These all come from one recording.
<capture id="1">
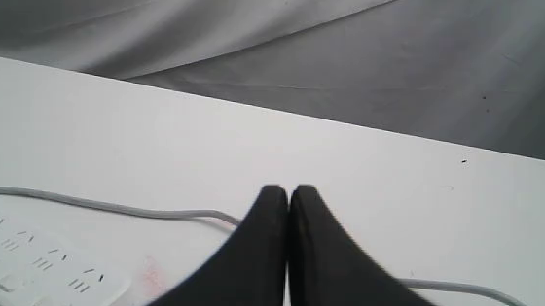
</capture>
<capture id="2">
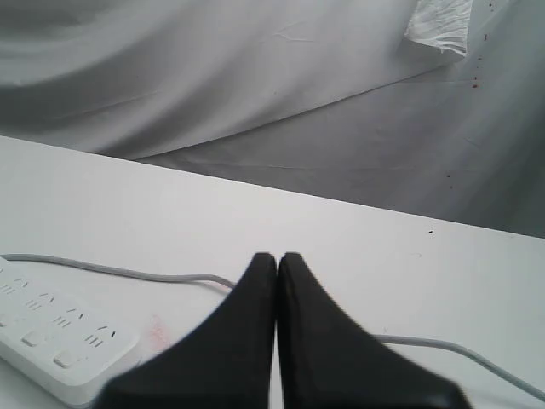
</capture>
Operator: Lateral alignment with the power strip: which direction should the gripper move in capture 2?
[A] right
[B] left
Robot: B
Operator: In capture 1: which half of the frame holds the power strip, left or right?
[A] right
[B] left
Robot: B
